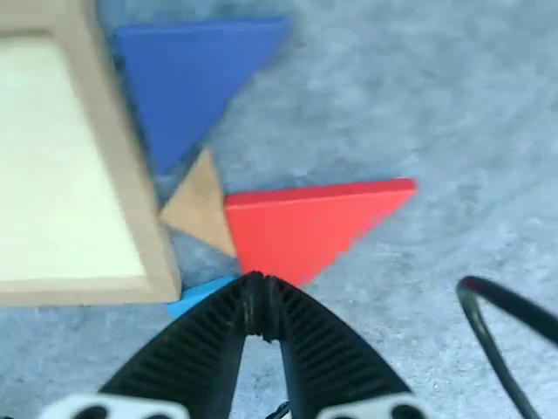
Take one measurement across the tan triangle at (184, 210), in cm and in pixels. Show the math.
Actual size ≈ 2.4 cm
Opposite edges: (159, 216), (222, 201)
Apparent size = √((222 − 159)² + (216 − 201)²) = 65 px
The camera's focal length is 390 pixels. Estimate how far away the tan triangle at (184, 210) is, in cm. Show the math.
Distance = focal length × actual size ÷ apparent size = 390 × 2.4 ÷ 65 = 14.4 cm
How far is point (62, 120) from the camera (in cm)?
12.5
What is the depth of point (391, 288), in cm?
17.8
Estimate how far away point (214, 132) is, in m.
0.13
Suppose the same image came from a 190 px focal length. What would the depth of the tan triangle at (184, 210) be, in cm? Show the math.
Distance = focal length × actual size ÷ apparent size = 190 × 2.4 ÷ 65 = 7.0 cm
